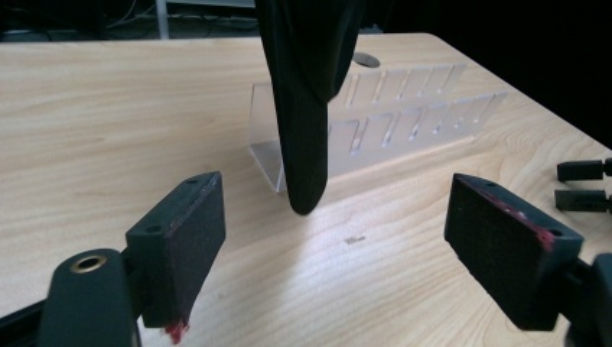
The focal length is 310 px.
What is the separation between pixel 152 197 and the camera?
284 mm

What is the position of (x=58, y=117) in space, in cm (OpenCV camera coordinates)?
(-24.5, -5.5, 30.7)

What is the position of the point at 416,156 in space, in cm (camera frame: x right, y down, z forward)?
(14.2, -2.2, 40.4)

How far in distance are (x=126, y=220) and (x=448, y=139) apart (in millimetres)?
388

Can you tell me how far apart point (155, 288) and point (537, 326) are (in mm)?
85

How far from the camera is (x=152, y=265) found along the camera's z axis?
2.58 inches

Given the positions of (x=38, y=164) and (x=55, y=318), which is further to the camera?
(x=38, y=164)

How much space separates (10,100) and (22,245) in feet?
0.538

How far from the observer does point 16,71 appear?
316 mm

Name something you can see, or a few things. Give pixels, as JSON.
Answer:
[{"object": "rack", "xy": [404, 122]}]

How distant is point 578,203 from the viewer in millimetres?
360

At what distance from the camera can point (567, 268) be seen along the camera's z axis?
2.60 inches

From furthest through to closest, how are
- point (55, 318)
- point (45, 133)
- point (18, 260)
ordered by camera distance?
1. point (45, 133)
2. point (18, 260)
3. point (55, 318)

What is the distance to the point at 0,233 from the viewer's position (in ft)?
0.664

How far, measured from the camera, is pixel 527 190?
0.399 metres

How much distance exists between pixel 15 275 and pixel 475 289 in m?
0.349

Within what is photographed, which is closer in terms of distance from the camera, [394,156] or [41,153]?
[41,153]

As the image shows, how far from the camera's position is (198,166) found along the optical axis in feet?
1.064
